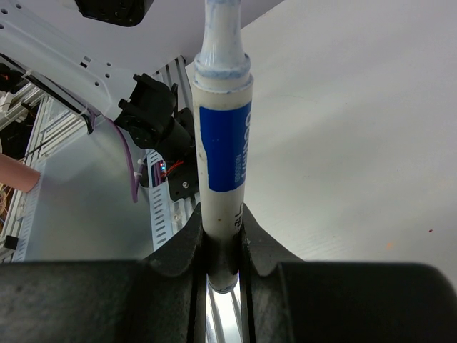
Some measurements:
What's the blue label at pixel x=224, y=128's width?
1.2 centimeters
